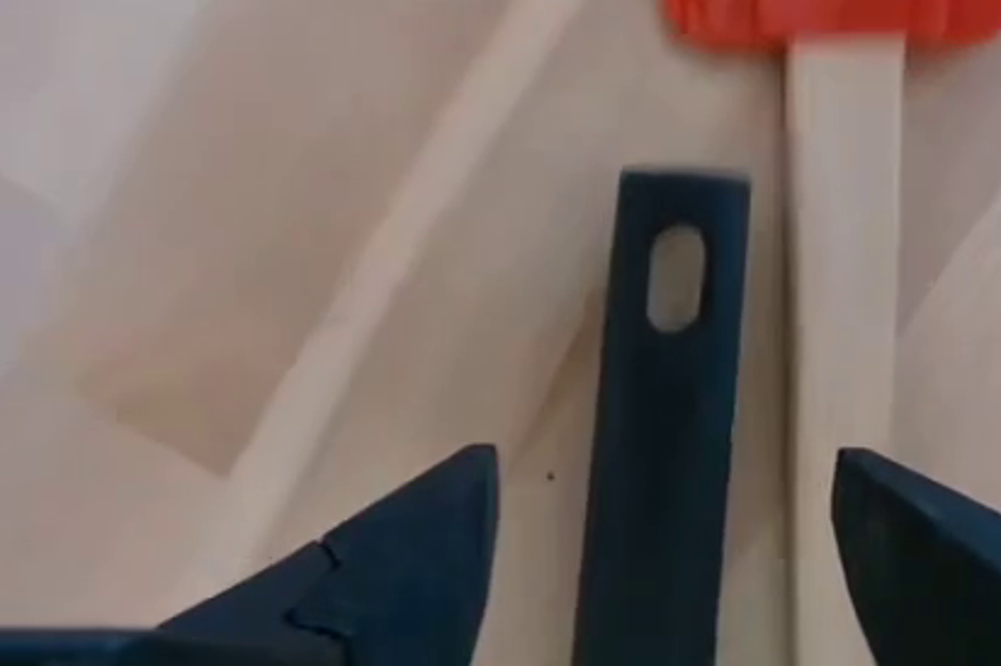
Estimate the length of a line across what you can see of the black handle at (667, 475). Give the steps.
Actual size ≈ 2.4 cm
Edges: (591, 469), (726, 480)
Size in pixels = √((726 − 591)² + (480 − 469)²) = 135 px
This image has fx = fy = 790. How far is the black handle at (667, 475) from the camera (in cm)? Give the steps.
Depth = focal length × actual size / size in pixels = 790 × 2.4 / 135 = 14.0 cm
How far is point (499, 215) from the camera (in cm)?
14.5
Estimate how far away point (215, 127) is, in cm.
14.4
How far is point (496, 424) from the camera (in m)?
0.150
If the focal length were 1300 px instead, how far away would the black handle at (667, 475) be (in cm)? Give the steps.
Depth = focal length × actual size / size in pixels = 1300 × 2.4 / 135 = 23.1 cm
